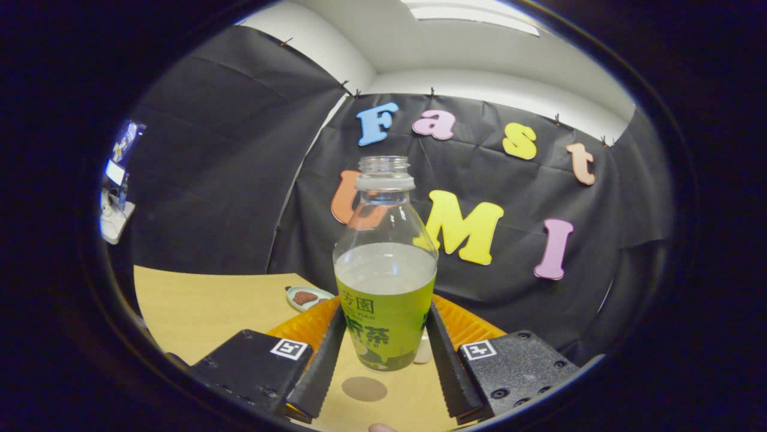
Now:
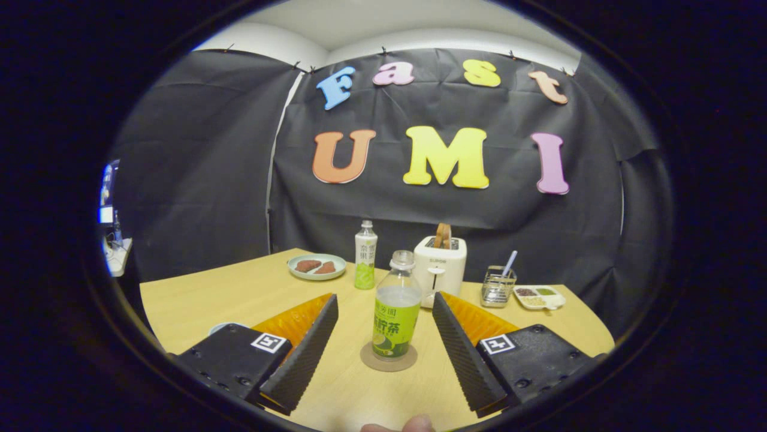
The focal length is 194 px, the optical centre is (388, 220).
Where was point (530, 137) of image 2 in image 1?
[543, 222]
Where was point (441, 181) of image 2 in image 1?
[448, 251]
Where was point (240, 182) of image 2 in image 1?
[257, 195]
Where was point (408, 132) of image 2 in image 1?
[432, 194]
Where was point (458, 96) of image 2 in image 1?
[489, 165]
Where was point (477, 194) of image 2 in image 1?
[477, 269]
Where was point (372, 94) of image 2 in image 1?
[408, 142]
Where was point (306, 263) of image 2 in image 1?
[304, 294]
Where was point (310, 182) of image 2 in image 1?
[325, 216]
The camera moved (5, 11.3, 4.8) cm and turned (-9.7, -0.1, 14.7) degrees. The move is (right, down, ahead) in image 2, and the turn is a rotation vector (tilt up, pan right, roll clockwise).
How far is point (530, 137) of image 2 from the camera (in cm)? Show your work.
Same point in image 1: (543, 222)
Lens distortion: too large to triangulate
Depth ≈ 53.0 cm
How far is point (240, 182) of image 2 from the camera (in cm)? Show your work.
Same point in image 1: (257, 195)
Lens distortion: too large to triangulate
Depth ≈ 74.5 cm
